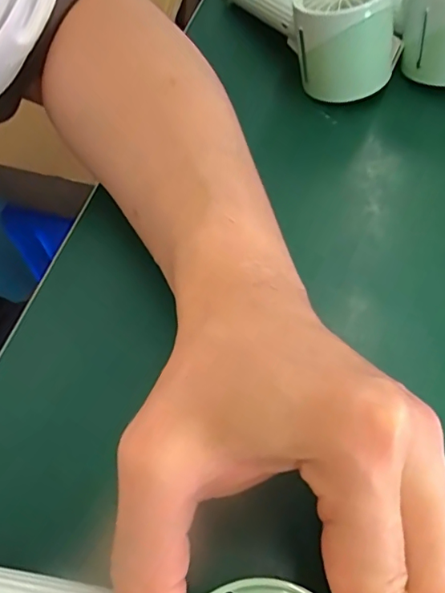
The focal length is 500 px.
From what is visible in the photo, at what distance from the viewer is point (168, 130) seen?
0.772ft

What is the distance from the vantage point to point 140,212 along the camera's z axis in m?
0.241

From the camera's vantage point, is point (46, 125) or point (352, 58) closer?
point (352, 58)

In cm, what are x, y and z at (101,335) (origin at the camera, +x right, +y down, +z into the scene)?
(-7.1, 2.3, 30.0)

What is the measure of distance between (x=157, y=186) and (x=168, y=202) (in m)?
0.013

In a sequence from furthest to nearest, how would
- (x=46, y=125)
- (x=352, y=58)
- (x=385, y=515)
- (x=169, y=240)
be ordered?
(x=46, y=125) → (x=352, y=58) → (x=169, y=240) → (x=385, y=515)

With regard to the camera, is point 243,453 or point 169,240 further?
point 169,240

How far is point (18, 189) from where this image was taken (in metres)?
0.958

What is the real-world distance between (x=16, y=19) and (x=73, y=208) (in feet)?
2.168

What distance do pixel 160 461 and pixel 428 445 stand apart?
77mm

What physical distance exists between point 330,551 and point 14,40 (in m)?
0.288

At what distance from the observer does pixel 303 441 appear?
132 mm

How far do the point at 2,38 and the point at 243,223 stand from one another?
176 millimetres

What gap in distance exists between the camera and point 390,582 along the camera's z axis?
4.98 inches

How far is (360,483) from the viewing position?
125mm

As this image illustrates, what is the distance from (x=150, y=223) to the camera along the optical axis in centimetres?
23.6

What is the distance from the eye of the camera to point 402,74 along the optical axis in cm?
36.6

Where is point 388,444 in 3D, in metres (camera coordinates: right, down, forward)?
(0.042, 0.038, 0.125)

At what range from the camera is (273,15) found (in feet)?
1.238

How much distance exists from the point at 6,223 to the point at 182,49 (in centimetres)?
82.4

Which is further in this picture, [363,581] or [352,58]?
[352,58]

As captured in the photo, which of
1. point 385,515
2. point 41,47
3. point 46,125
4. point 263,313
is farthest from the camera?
point 46,125

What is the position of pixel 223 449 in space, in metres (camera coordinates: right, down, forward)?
(0.000, 0.044, 0.143)
